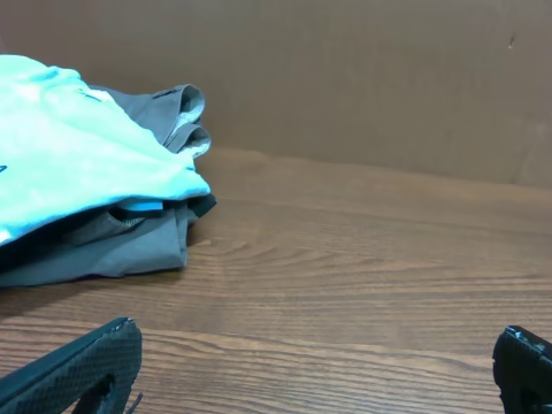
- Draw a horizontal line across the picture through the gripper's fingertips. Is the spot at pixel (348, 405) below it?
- Yes.
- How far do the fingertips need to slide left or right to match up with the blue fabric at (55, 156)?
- 7.9 inches to the left, more or less.
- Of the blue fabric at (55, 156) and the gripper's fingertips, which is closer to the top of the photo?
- The blue fabric at (55, 156) is nearer the top of the photo than the gripper's fingertips.
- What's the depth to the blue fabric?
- Roughly 11.0 inches.
